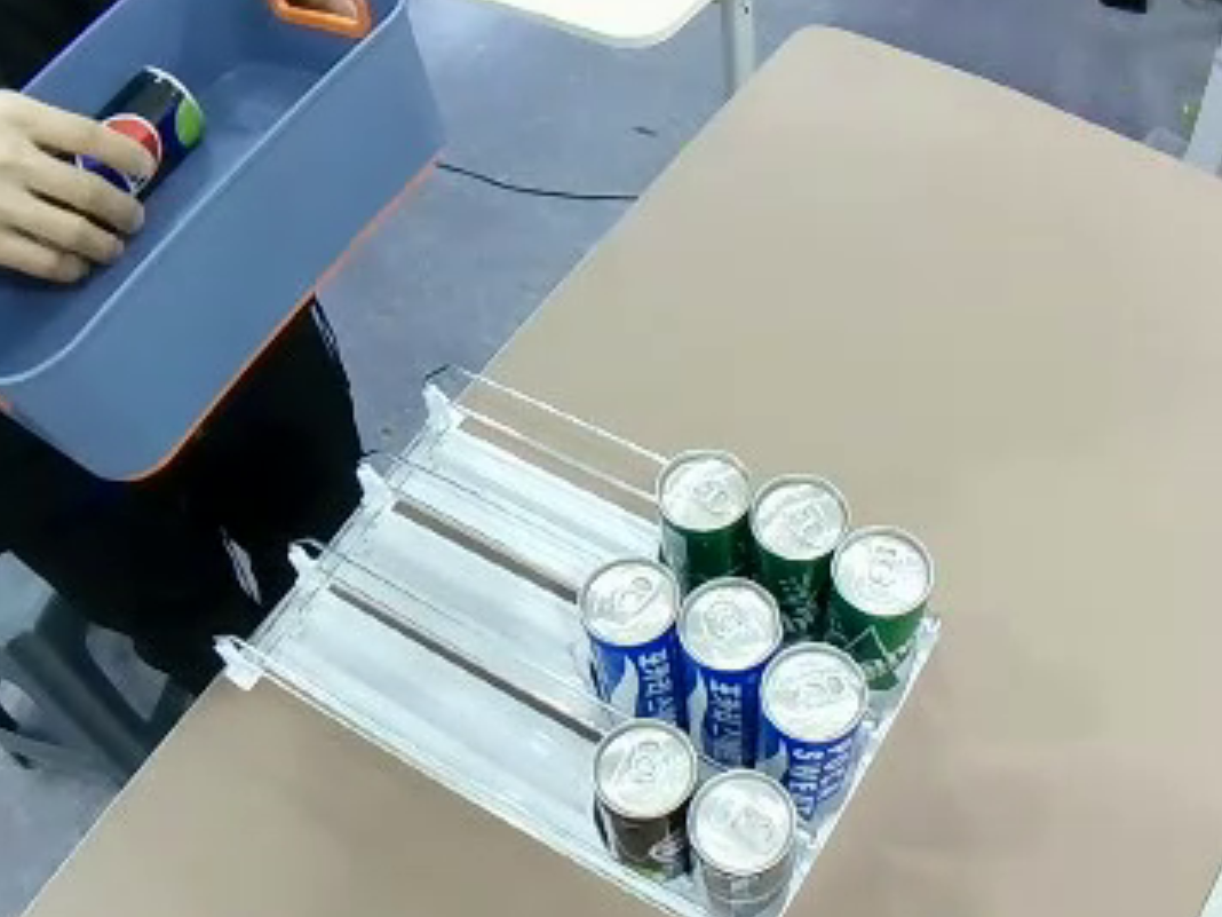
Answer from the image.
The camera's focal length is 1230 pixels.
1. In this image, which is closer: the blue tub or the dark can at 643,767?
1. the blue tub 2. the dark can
1. the blue tub
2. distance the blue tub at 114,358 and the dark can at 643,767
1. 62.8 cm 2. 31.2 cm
2. 31.2 cm
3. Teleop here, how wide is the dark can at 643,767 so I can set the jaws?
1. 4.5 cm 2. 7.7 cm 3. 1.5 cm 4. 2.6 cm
1. 4.5 cm
